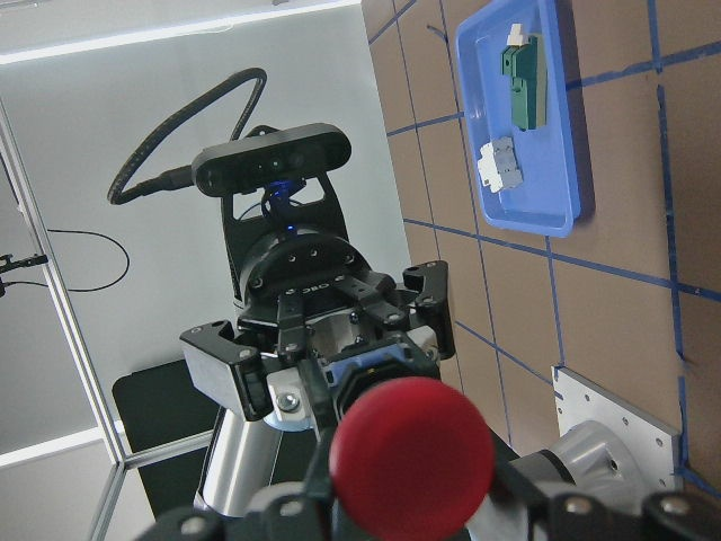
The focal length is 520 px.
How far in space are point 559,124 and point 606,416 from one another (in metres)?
0.423

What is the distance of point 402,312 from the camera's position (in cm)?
21.9

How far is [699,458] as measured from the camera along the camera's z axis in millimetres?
613

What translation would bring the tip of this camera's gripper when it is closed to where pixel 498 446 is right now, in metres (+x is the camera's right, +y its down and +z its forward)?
(0.025, -0.009, -0.017)

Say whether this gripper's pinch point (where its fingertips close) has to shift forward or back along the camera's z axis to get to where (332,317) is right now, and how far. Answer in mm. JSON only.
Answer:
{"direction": "forward", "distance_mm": 77}

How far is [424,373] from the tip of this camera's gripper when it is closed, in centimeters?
3.0

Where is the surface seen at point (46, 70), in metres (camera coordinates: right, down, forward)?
(-1.088, -0.689, 1.793)

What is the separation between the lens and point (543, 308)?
2.856 feet

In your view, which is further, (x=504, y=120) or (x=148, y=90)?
(x=148, y=90)

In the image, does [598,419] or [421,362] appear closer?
[421,362]

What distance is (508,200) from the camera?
34.87 inches

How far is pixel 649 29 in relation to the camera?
527mm

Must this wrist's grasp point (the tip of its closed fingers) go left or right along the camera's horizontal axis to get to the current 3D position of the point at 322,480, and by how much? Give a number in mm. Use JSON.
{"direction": "left", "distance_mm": 22}

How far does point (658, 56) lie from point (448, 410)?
21.56 inches

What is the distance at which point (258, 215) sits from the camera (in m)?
0.319

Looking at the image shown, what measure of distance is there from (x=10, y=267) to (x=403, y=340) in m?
1.452

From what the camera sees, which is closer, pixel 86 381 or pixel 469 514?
pixel 469 514

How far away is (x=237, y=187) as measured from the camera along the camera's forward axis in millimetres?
275

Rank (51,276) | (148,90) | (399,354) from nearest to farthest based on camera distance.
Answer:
(399,354), (51,276), (148,90)

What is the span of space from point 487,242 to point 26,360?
1858 millimetres

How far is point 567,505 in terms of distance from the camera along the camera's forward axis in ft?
0.358

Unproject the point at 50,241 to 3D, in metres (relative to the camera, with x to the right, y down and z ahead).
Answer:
(-0.808, -0.075, 1.351)

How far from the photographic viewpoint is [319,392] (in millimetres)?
174

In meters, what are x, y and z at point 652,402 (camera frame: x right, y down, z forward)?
(0.371, 0.169, 0.669)

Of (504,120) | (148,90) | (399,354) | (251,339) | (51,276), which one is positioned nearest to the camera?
(399,354)

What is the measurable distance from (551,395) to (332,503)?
87.5 centimetres

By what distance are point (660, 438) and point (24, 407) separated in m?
2.211
